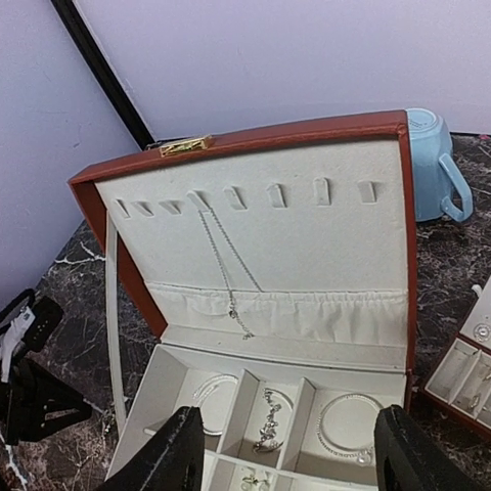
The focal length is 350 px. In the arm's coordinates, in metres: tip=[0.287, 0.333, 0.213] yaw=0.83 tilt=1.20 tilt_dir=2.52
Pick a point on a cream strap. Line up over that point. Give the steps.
Cream strap: pixel (112, 234)
Spot straight below the gripper: (360, 472)
Gap right in the picture ≈ -0.159 m
Gap up in the picture ≈ 0.155 m
Picture right, in the arm's axes = (cos(yaw), sin(yaw)) = (cos(0.83), sin(0.83)) = (0.675, 0.738)
Picture up, in the arm's axes = (-sin(yaw), cos(yaw)) = (-0.738, 0.675)
Move = gap right × picture right + gap up × picture up = -0.159 × (0.675, 0.738) + 0.155 × (-0.738, 0.675) = (-0.222, -0.013) m
Target = tip + move = (0.287, 0.333) + (-0.222, -0.013) = (0.065, 0.320) m
Distance to move = √((-0.222)² + (-0.013)²) = 0.222 m
Lined up before the move (within 0.02 m)? 0.222 ≥ 0.02, so no
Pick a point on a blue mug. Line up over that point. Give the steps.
Blue mug: pixel (437, 176)
Spot straight below the gripper: (360, 472)
Gap right in the picture ≈ 0.119 m
Gap up in the picture ≈ 0.254 m
Picture right, in the arm's axes = (cos(yaw), sin(yaw)) = (cos(0.83), sin(0.83)) = (0.675, 0.738)
Picture up, in the arm's axes = (-sin(yaw), cos(yaw)) = (-0.738, 0.675)
Move = gap right × picture right + gap up × picture up = 0.119 × (0.675, 0.738) + 0.254 × (-0.738, 0.675) = (-0.107, 0.259) m
Target = tip + move = (0.287, 0.333) + (-0.107, 0.259) = (0.180, 0.592) m
Distance to move = √((-0.107)² + 0.259²) = 0.280 m
Lined up before the move (within 0.02 m)? 0.280 ≥ 0.02, so no
